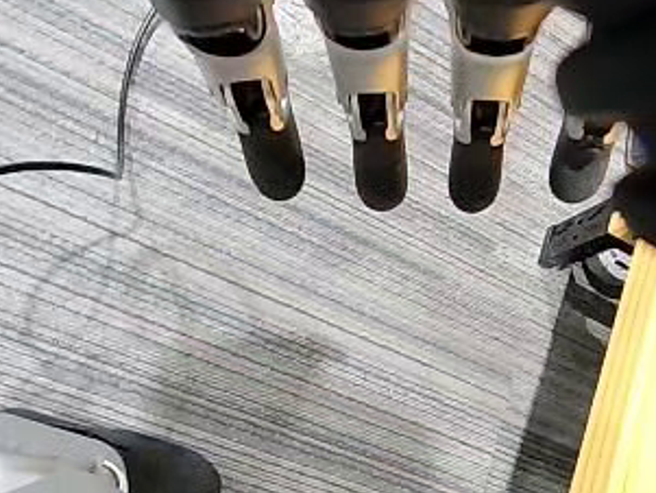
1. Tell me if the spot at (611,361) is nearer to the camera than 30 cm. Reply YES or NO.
NO
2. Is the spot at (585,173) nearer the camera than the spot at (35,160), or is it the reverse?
the spot at (585,173)
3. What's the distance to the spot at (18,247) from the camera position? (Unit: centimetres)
57.1 cm
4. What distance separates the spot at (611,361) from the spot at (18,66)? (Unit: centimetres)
55.6 cm
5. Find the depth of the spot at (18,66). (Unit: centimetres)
60.6 cm
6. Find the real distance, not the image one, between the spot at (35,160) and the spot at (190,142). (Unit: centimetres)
12.5 cm
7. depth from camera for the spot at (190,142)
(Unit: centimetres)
63.5 cm
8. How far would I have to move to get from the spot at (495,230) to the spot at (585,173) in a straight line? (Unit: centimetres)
57.7 cm
